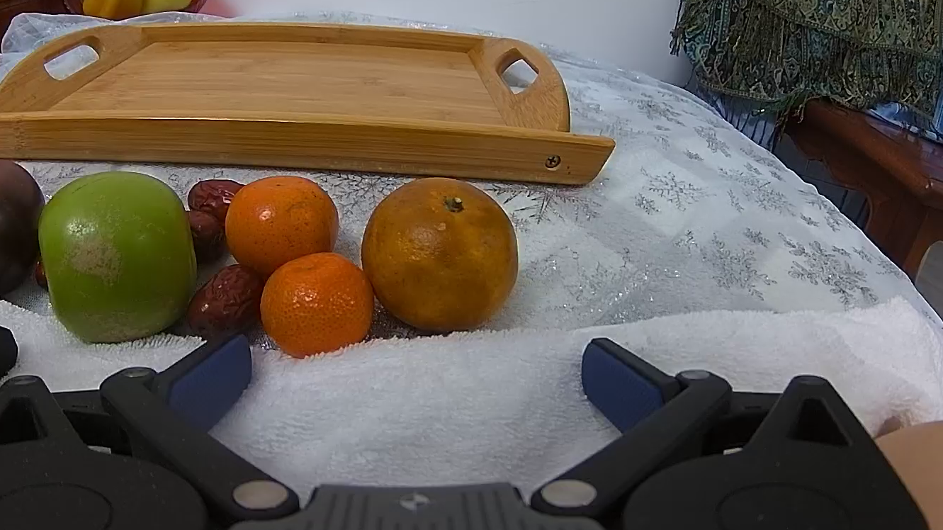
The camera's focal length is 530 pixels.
The green apple at <113, 235> lies at a distance from the bamboo tray at <232, 95> of about 20.0 centimetres.
When the green apple and the bamboo tray are compared by distance to the camera, the closer is the green apple.
In reality, the large orange at <441, 245> is 4.9 centimetres wide.
